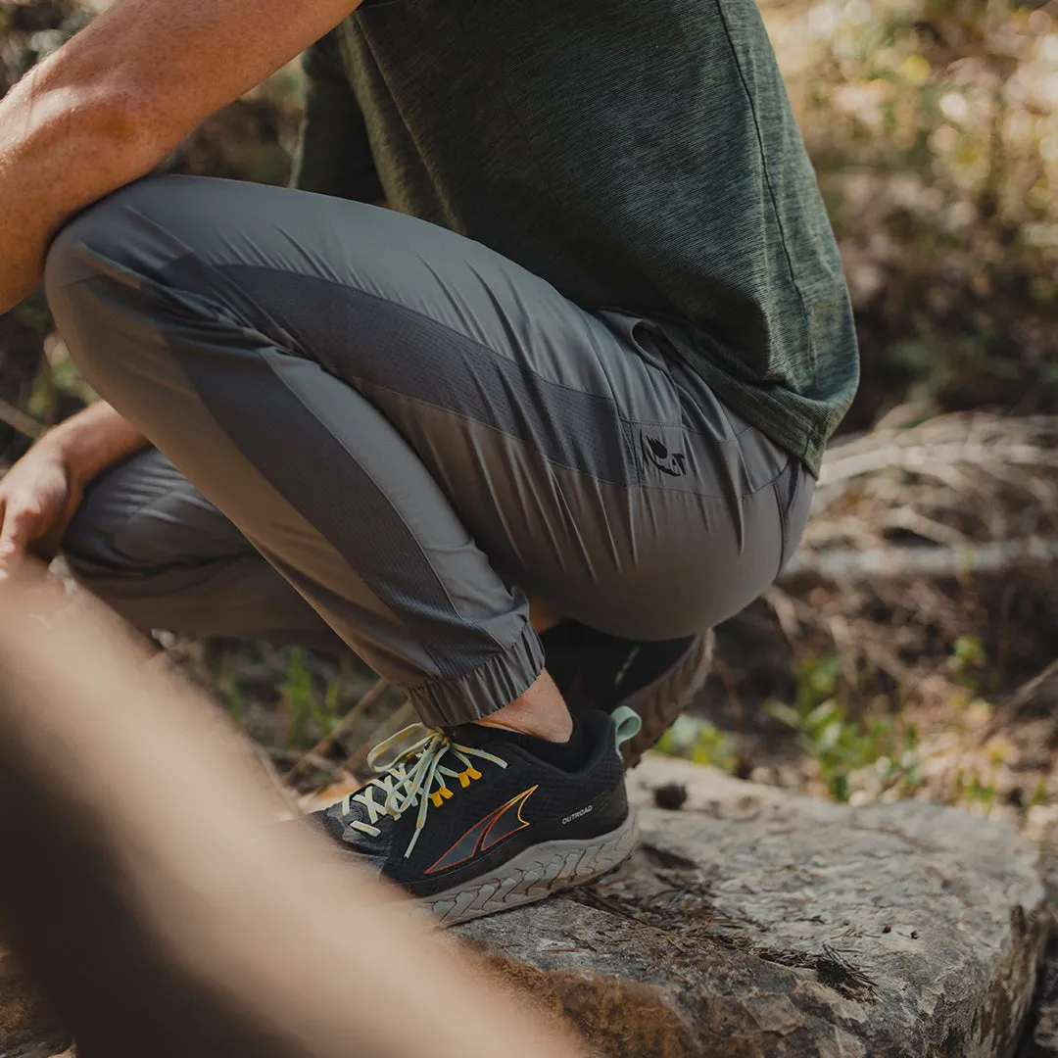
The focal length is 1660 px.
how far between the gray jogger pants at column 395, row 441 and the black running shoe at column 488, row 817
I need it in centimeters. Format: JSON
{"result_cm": 30}
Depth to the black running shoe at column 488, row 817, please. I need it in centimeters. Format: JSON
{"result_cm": 129}
